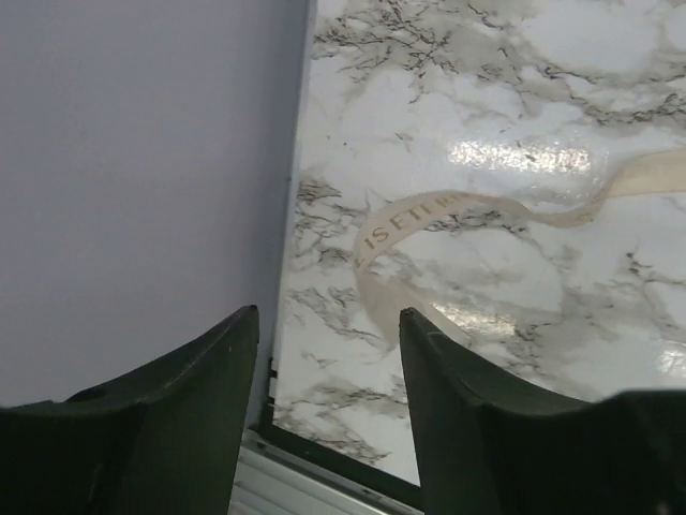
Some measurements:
Question: Suppose two grippers wait at opposite side edges of the image. Which one, right or left, has the longer reach to the cream ribbon at (656, 172)?
Answer: left

Question: To get the marble at (522, 101) out of the picture by the longest sideways route, do I slide it right or left?
Answer: left

